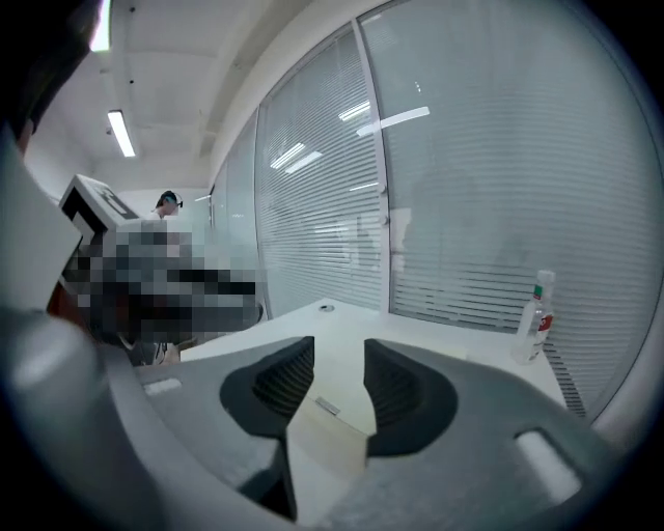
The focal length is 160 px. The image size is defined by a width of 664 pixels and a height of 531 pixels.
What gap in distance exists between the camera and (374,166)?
51.4 centimetres

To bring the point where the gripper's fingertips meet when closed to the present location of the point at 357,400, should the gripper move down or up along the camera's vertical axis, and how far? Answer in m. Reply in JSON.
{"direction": "down", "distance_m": 0.199}

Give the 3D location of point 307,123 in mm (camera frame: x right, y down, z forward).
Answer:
(-147, -763, 695)

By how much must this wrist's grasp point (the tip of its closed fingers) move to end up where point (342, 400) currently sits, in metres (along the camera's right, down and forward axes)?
(0.023, 0.199, 0.122)

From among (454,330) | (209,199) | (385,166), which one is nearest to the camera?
(454,330)

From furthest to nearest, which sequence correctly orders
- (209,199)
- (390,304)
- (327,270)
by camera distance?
1. (209,199)
2. (327,270)
3. (390,304)

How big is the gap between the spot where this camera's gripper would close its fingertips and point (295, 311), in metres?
0.536

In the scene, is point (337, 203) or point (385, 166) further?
point (337, 203)

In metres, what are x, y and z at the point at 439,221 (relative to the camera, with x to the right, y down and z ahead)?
(0.315, -0.121, 0.411)

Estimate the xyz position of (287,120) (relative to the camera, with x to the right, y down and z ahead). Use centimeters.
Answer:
(-30.5, -93.2, 80.4)

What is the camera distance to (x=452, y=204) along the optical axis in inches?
14.83

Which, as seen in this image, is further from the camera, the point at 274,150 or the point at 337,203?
the point at 274,150

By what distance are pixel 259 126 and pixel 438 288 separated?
1.747 meters

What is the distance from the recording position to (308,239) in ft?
2.639

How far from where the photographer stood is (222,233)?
2.280 meters

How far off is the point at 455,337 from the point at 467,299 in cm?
11.9

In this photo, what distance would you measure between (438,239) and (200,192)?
4.648 meters

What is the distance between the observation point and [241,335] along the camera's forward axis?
1.399 ft

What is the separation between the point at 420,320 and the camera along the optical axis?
47.9 cm

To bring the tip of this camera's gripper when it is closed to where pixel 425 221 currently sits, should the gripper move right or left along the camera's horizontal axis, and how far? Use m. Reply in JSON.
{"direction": "right", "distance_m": 0.291}

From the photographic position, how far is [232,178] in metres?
1.620

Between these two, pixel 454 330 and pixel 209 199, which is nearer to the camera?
pixel 454 330

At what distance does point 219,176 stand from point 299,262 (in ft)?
9.107

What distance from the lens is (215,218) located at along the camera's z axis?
2.724 m

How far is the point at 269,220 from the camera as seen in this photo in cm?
106.5

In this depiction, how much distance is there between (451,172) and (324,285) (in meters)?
0.692

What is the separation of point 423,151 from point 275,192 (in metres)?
0.892
